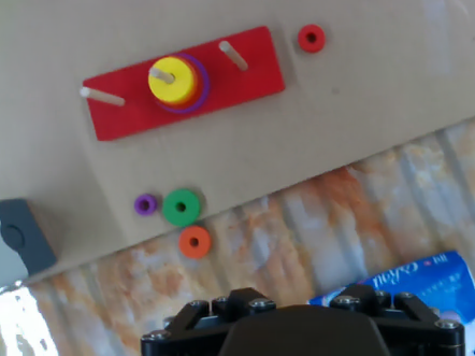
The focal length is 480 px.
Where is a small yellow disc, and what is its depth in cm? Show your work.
Position in the image: (174, 93)
Opposite edges: (156, 97), (188, 65)
Apparent span = sqrt((188 - 156)^2 + (97 - 65)^2) = 45 px
Actual span: about 3.8 cm
Depth = focal length * actual span / apparent span = 480 * 3.8 / 45 = 40.5 cm
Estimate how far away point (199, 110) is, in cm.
43.7
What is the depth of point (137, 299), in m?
0.462
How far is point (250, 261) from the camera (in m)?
0.454
